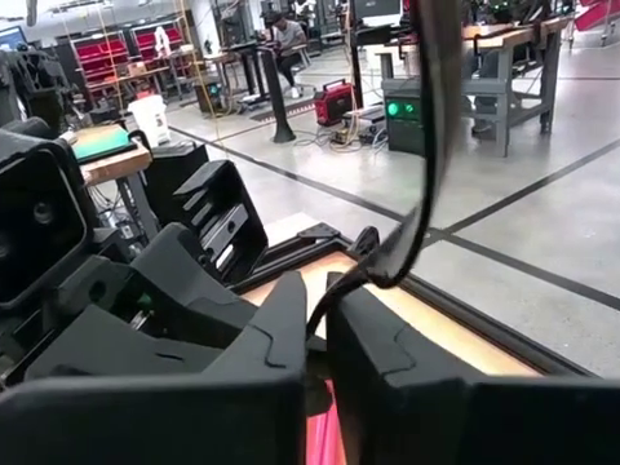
depth reading for the spot at <313, 115> (feet): 18.0
the spot at <475, 242> depth (feet): 7.5
closest to lens, the spot at <224, 51> or the spot at <500, 393>: spot at <500, 393>
the spot at <10, 156> vs the spot at <357, 66> nearer camera: spot at <10, 156>
the spot at <171, 25> depth (feet): 16.9
the spot at <313, 115>–the spot at <10, 156> distance (feet): 18.3
